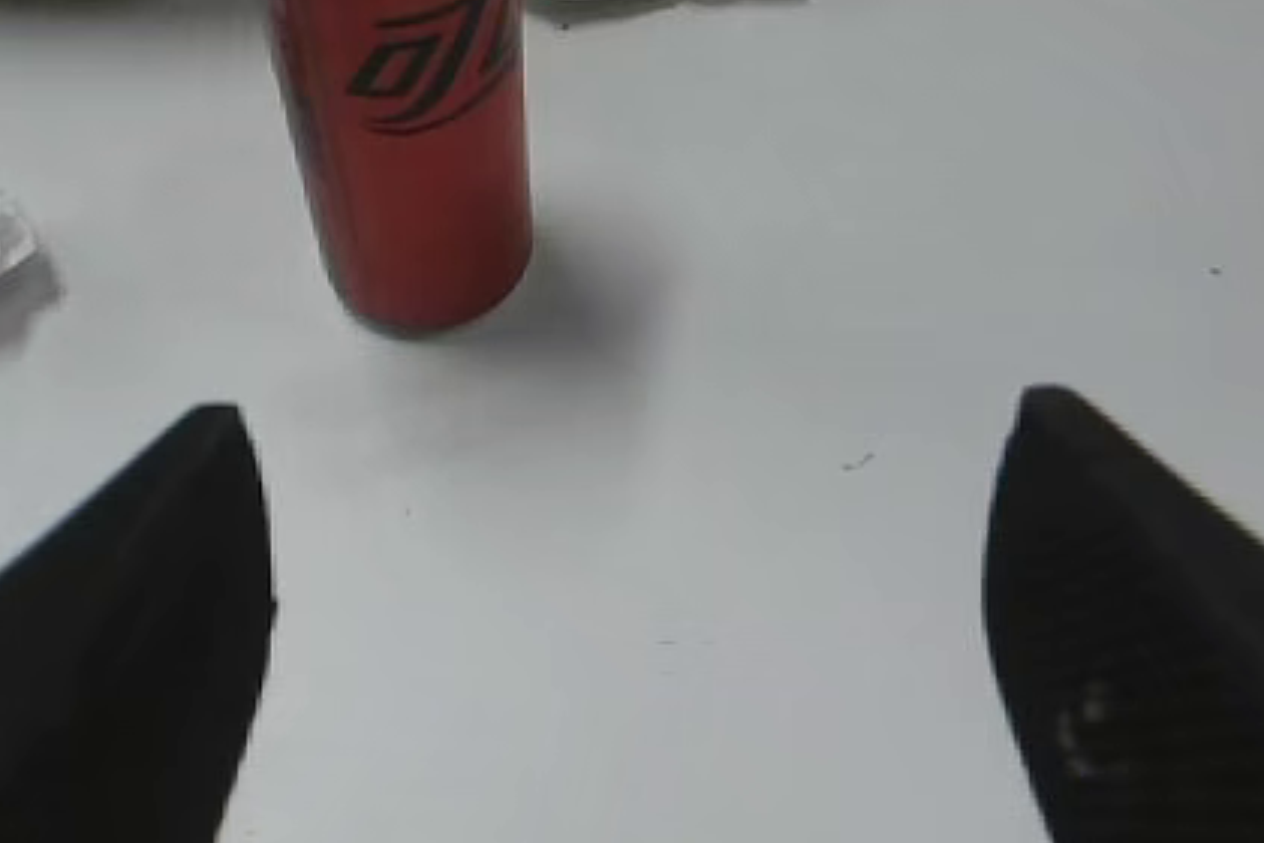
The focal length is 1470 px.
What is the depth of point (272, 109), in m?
0.434
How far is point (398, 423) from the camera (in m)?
0.369
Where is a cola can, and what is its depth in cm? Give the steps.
Pixel: (386, 55)
Edges: (274, 66), (519, 6)
Size in the image = sqrt((519 - 274)^2 + (66 - 6)^2) = 252 px
Actual size: about 5.4 cm
Depth = focal length * actual size / size in the image = 1470 * 5.4 / 252 = 31.5 cm
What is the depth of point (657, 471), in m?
0.362
